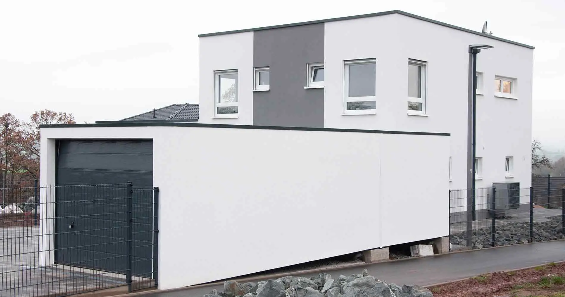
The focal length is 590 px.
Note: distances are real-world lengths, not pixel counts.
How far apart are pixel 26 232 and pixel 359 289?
9360 mm

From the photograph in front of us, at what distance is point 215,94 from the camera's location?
68.2 feet

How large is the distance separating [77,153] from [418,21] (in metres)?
11.1

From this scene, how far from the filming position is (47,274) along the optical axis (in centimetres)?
985

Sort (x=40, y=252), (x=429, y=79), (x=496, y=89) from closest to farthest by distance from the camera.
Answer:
(x=40, y=252), (x=429, y=79), (x=496, y=89)

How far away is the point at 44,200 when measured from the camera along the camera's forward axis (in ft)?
34.8

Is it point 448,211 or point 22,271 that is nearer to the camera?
point 22,271

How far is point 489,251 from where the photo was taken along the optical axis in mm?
14734

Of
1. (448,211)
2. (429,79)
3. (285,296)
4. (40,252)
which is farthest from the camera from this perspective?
(429,79)

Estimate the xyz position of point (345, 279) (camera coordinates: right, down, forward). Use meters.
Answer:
(0.86, 1.77, 7.89)

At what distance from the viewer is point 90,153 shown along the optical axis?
34.0 feet

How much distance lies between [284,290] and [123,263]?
3.46 metres

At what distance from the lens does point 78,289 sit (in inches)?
335

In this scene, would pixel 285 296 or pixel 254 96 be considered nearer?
pixel 285 296

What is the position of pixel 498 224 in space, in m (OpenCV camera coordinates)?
(6.81, 2.41, 18.45)

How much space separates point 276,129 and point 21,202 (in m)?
4.79

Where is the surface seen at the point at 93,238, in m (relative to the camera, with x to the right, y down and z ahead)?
(-3.23, 1.53, 10.02)

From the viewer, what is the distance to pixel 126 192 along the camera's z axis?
9430mm

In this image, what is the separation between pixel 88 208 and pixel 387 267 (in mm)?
5929

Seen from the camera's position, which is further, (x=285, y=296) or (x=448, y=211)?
(x=448, y=211)

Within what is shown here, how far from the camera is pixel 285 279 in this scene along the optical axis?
782 centimetres

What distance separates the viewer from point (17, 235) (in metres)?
13.8

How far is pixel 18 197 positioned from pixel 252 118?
934 centimetres
